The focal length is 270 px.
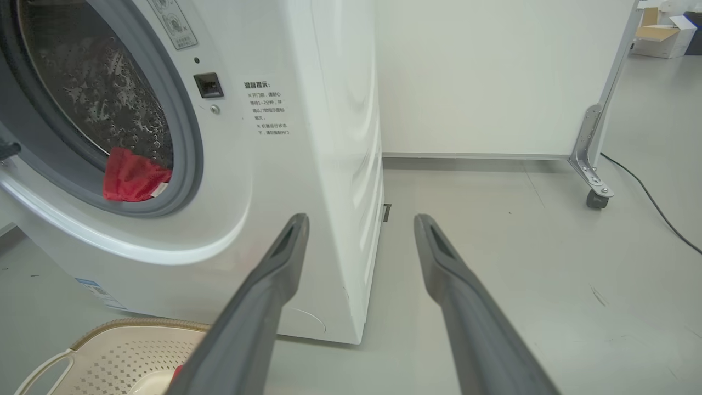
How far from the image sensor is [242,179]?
296mm

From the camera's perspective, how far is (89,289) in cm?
52.2

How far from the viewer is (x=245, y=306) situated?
0.065 m

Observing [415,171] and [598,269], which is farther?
[415,171]

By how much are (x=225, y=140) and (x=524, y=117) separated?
2.671 ft

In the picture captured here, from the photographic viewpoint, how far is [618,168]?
836 mm

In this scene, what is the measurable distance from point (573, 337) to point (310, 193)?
21.41 inches

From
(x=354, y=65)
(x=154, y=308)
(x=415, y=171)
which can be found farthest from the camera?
(x=415, y=171)

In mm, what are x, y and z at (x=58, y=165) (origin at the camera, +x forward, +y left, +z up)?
(358, 412, 44)

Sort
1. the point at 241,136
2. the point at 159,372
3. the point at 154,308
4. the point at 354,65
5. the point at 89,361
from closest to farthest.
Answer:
the point at 241,136 < the point at 354,65 < the point at 89,361 < the point at 159,372 < the point at 154,308

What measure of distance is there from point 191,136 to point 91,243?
310mm

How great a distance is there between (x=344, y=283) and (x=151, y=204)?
27.7 centimetres

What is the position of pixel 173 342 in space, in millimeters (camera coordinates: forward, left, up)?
(427, 288, -238)

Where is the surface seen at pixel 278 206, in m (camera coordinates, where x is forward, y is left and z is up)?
(0.288, 0.077, -0.011)

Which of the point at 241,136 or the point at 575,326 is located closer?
the point at 241,136

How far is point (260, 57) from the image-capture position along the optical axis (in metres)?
0.199

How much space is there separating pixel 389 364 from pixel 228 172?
40.8 cm

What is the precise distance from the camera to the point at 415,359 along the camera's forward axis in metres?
0.459

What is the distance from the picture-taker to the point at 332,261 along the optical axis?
13.09 inches

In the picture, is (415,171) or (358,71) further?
(415,171)

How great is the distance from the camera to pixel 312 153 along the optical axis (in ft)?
0.796

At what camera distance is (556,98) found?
0.713 m

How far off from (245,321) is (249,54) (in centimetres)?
19.9
